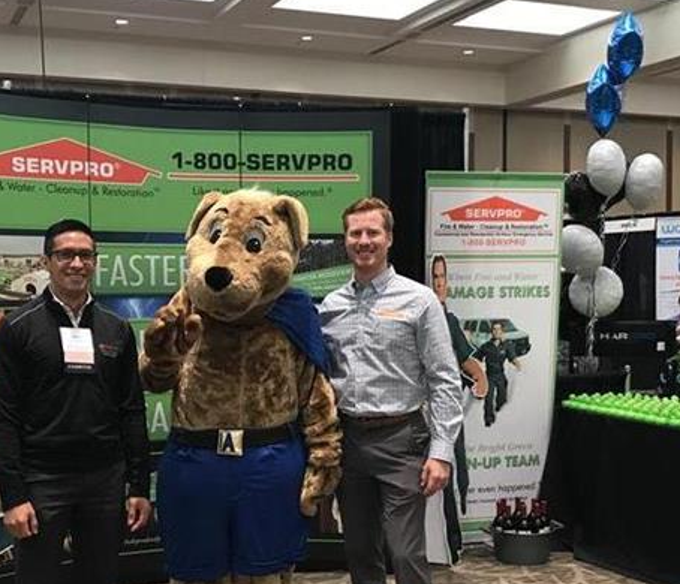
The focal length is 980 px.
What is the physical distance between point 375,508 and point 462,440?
1.79 m

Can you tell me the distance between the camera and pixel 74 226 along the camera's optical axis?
271 centimetres

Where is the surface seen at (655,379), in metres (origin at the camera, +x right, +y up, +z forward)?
(2.72, -0.76, 8.60)

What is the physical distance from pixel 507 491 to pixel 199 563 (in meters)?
2.48

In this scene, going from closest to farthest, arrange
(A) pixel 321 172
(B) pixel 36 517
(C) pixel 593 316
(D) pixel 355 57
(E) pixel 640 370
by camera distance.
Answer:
(B) pixel 36 517 → (A) pixel 321 172 → (C) pixel 593 316 → (E) pixel 640 370 → (D) pixel 355 57

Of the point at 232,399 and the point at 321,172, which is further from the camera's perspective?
the point at 321,172

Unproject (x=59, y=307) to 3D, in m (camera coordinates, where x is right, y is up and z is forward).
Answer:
(-0.79, -0.04, 2.72)

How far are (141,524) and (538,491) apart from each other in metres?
2.78

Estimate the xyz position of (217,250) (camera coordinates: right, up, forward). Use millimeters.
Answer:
(-356, 120, 2851)

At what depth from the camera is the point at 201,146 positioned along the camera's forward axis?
4396mm

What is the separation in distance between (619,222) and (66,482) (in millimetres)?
10582

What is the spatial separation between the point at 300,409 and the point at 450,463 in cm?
49

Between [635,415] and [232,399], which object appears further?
[635,415]

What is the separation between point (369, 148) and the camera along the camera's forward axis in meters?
4.56

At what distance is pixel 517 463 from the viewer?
502 centimetres

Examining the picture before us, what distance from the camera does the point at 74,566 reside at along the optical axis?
2.79m

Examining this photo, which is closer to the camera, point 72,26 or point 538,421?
point 538,421

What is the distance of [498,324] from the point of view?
494cm

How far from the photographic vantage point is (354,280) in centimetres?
321

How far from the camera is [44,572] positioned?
2651mm

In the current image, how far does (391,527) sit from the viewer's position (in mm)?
3019

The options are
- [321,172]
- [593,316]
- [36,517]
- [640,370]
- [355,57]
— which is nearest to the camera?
[36,517]

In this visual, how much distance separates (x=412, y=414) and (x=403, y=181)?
1802mm
